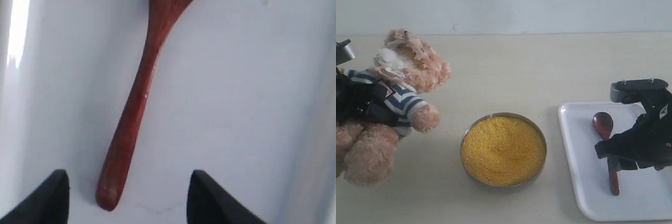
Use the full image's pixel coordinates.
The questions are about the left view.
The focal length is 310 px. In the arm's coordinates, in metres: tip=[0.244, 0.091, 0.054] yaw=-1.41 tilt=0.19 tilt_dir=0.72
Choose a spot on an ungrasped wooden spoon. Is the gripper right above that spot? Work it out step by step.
Ungrasped wooden spoon: pixel (139, 100)
Where the gripper would land: (140, 144)
Error right in the picture: about -0.001 m
Error up in the picture: about 0.027 m
Picture right, in the arm's axes = (cos(yaw), sin(yaw)) = (cos(-1.41), sin(-1.41)) = (0.160, -0.987)
Picture up, in the arm's axes = (-sin(yaw), cos(yaw)) = (0.987, 0.160)
Move = error right * picture right + error up * picture up = -0.001 * (0.160, -0.987) + 0.027 * (0.987, 0.160) = (0.026, 0.005) m
New position = tip + move = (0.244, 0.091) + (0.026, 0.005) = (0.270, 0.096) m
Distance to move = sqrt(0.026^2 + 0.005^2) = 0.026 m
Lined up (within 0.02 m)? 0.026 >= 0.02, so no
